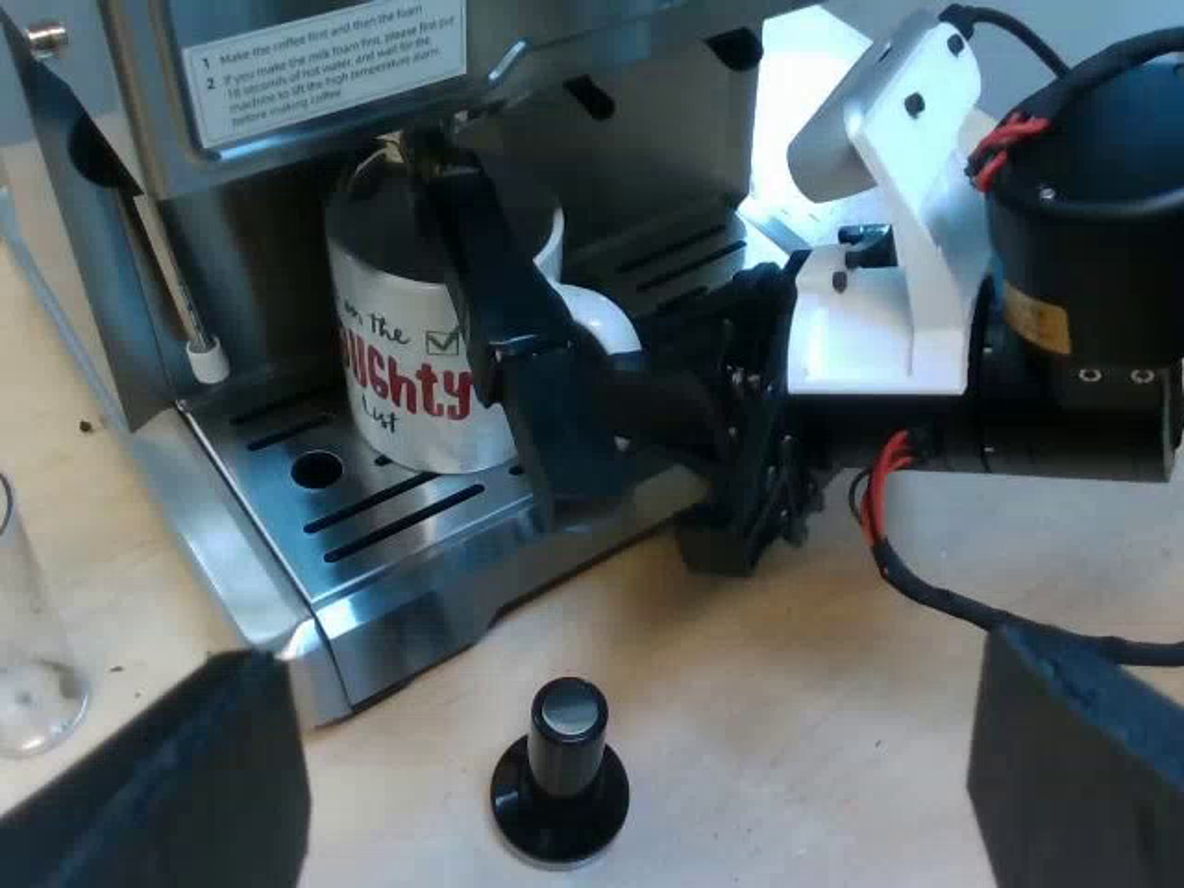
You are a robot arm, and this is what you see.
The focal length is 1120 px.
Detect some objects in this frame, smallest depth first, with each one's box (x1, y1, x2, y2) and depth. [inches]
silver espresso machine: [0, 0, 805, 727]; 9.8 in
black coffee tamper: [490, 677, 629, 866]; 15.0 in
clear glass: [0, 475, 89, 758]; 15.2 in

